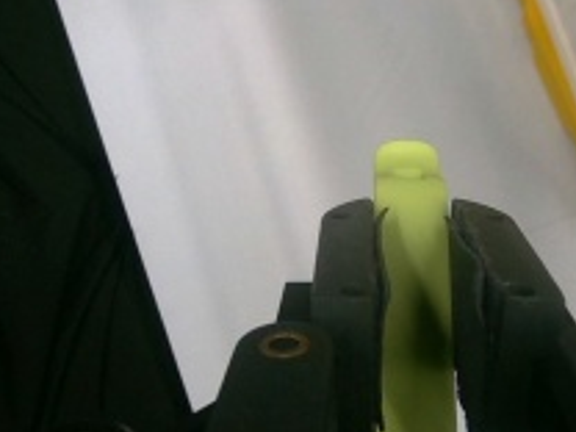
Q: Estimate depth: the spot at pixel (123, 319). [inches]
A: Around 17.6 inches
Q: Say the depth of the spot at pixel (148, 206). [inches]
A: Around 15.7 inches
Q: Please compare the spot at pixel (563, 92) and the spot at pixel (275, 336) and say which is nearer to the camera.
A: The spot at pixel (275, 336)
